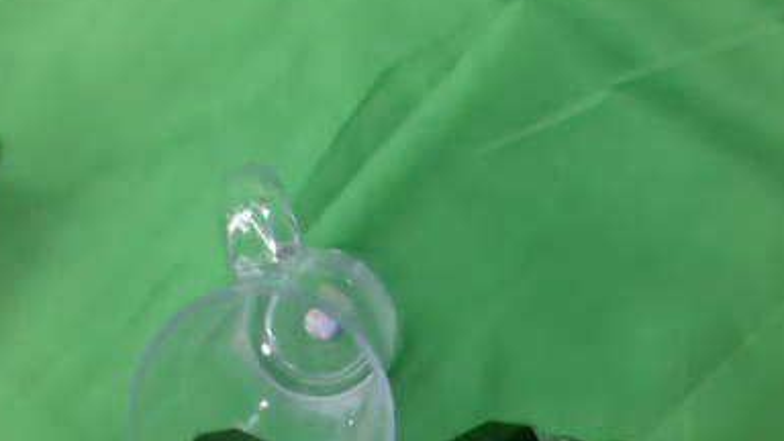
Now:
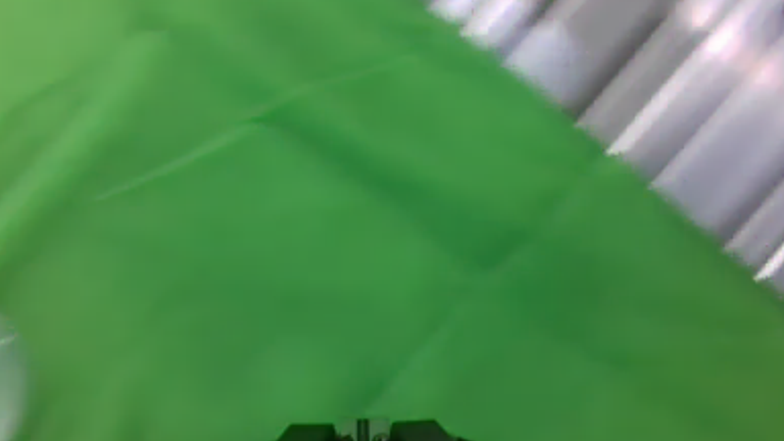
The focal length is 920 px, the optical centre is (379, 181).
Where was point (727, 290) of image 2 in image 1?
out of view
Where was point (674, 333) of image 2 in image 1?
out of view
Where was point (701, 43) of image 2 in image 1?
out of view
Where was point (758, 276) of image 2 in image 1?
out of view
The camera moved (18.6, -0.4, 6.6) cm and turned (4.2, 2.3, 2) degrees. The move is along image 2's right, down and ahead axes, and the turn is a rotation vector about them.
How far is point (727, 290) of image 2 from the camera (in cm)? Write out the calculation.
In image 1: out of view, so can't triangulate
Depth by eye ≈ 33.7 cm
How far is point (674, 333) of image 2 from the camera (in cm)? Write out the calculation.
In image 1: out of view, so can't triangulate
Depth by eye ≈ 33.6 cm
